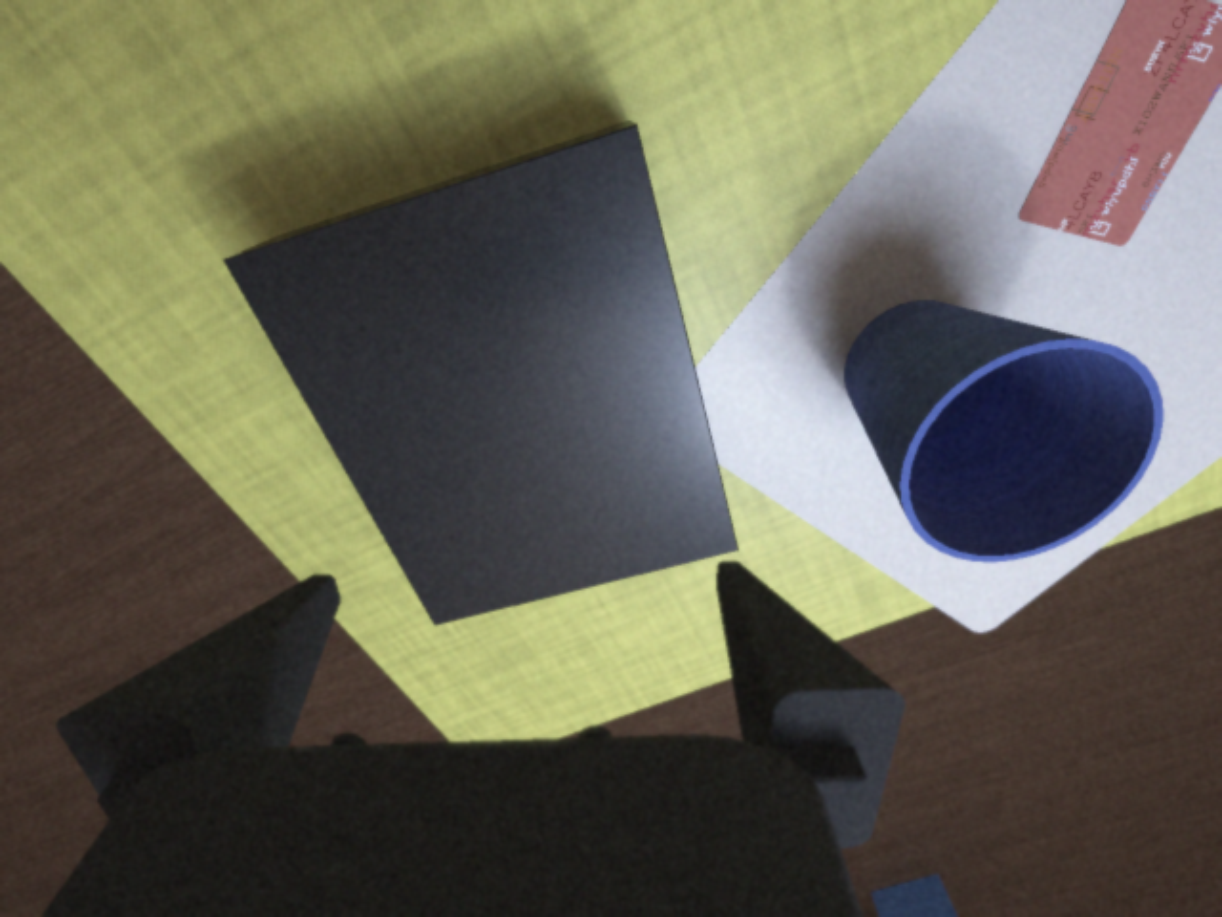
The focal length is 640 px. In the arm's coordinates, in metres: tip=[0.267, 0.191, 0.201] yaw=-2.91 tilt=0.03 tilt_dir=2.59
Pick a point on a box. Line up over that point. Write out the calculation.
Box: pixel (505, 375)
Where the gripper would land: (552, 378)
Offset right in the picture ≈ -0.018 m
Offset up in the picture ≈ 0.002 m
Picture right, in the arm's axes = (cos(yaw), sin(yaw)) = (cos(-2.91), sin(-2.91)) = (-0.973, -0.230)
Picture up, in the arm's axes = (-sin(yaw), cos(yaw)) = (0.230, -0.973)
Move = offset right × picture right + offset up × picture up = -0.018 × (-0.973, -0.230) + 0.002 × (0.230, -0.973) = (0.018, 0.002) m
Target = tip + move = (0.267, 0.191) + (0.018, 0.002) = (0.285, 0.193) m
Distance to move = √(0.018² + 0.002²) = 0.018 m
Lined up before moving (within 0.02 m)? 0.018 < 0.02, so yes
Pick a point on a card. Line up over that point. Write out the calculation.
Card: pixel (1131, 119)
Where the gripper would land: (552, 378)
Offset right in the picture ≈ 0.237 m
Offset up in the picture ≈ 0.082 m
Picture right, in the arm's axes = (cos(yaw), sin(yaw)) = (cos(-2.91), sin(-2.91)) = (-0.973, -0.230)
Picture up, in the arm's axes = (-sin(yaw), cos(yaw)) = (0.230, -0.973)
Move = offset right × picture right + offset up × picture up = 0.237 × (-0.973, -0.230) + 0.082 × (0.230, -0.973) = (-0.212, -0.134) m
Target = tip + move = (0.267, 0.191) + (-0.212, -0.134) = (0.055, 0.057) m
Distance to move = √((-0.212)² + (-0.134)²) = 0.251 m
Lined up before moving (within 0.02 m)? 0.251 ≥ 0.02, so no
